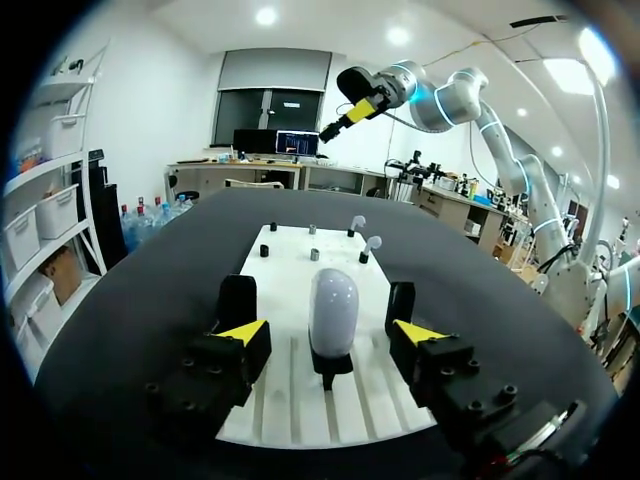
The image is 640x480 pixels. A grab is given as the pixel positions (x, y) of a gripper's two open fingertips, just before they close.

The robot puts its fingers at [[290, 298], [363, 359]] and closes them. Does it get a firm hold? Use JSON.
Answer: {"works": true}

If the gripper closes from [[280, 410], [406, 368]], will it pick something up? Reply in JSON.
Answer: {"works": false, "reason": "misses"}

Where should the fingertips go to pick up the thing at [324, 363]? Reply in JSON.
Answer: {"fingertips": [[290, 329], [370, 329]]}

